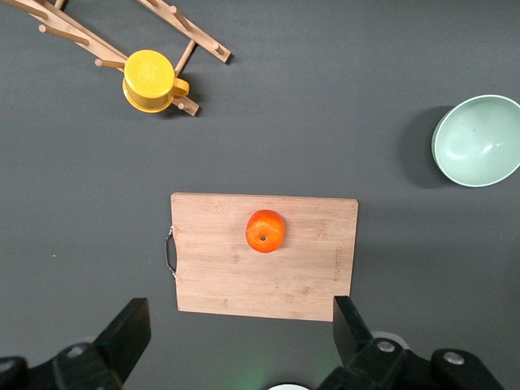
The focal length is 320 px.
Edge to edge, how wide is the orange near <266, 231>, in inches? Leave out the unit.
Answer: 2.6
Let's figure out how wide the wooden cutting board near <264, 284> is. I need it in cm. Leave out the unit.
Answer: 32.1
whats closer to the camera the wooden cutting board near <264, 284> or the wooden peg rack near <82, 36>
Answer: wooden peg rack
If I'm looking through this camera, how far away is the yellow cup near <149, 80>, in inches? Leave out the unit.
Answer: 17.0
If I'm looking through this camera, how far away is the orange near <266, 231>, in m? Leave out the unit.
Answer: 0.507
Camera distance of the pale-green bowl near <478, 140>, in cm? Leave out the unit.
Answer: 50.4
